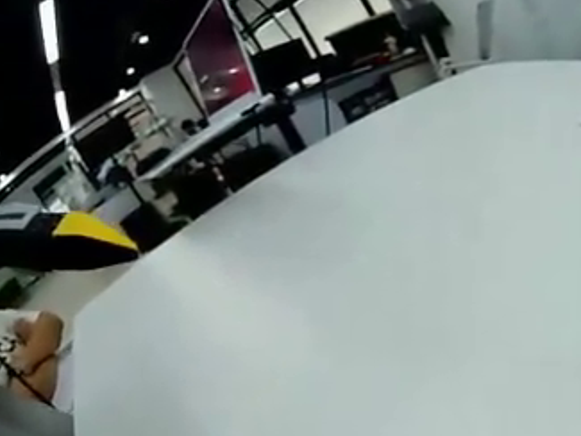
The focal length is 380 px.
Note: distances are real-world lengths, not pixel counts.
The segment joining the spot at pixel (383, 276) and the spot at pixel (238, 263) has a length of 0.163 meters.
Of the spot at pixel (383, 276) and the spot at pixel (108, 113), the lower depth value goes to the spot at pixel (383, 276).
From the viewpoint of this photo, the spot at pixel (172, 363) is 0.249 meters away.
